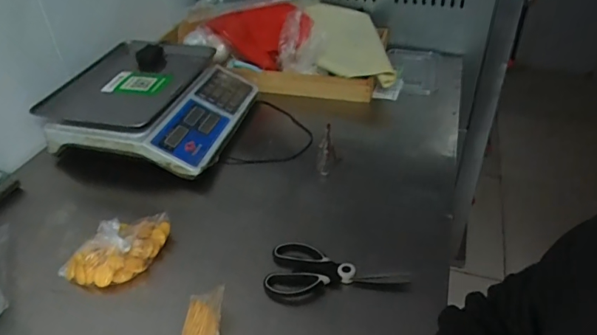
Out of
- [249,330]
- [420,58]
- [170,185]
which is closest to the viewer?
[249,330]

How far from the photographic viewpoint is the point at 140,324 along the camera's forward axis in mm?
599

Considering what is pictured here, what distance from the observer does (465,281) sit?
1532mm

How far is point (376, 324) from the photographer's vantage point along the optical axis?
588mm

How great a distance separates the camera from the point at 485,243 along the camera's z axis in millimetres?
1857

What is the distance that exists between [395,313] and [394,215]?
0.667 ft

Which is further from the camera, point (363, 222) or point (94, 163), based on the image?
point (94, 163)

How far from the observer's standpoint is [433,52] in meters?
1.200

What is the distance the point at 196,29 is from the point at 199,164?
383 millimetres

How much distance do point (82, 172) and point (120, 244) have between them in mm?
314

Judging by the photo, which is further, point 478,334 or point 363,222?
point 363,222

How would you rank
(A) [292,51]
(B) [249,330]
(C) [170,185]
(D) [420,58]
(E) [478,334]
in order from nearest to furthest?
(E) [478,334] → (B) [249,330] → (C) [170,185] → (A) [292,51] → (D) [420,58]

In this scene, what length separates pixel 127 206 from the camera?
2.902ft

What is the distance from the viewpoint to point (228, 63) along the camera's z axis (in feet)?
3.341

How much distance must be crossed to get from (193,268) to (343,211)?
26.1cm

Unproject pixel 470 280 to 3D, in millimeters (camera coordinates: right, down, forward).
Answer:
(599, 395, 1544)

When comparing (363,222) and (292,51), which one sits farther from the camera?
(292,51)

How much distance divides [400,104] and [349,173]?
0.294 m

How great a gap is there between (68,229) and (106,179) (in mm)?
174

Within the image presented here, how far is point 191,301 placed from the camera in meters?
0.596

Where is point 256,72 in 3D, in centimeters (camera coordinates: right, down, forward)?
(-9.8, -21.8, 101.9)

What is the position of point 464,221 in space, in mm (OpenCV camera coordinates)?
(543, 178, 1450)

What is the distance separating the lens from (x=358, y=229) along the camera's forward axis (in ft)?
2.451
